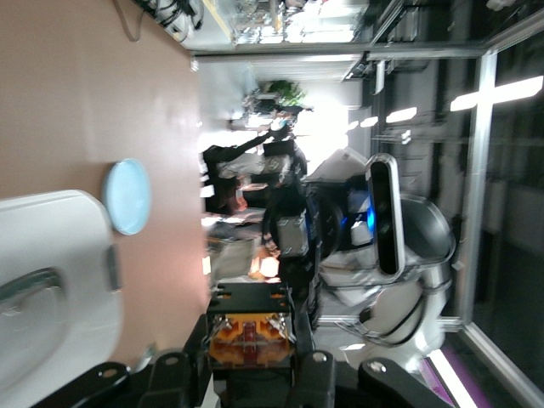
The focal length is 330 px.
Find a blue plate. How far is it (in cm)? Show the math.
Position in the image: (127, 190)
Endpoints: (127, 159), (127, 235)
Apparent size = 235 - 159 = 76 px
True size ~ 18.2 cm
Depth = focal length * true size / apparent size = 330 * 18.2 / 76 = 79.0 cm
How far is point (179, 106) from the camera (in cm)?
120.6
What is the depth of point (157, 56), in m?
1.009
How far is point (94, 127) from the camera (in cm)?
68.7
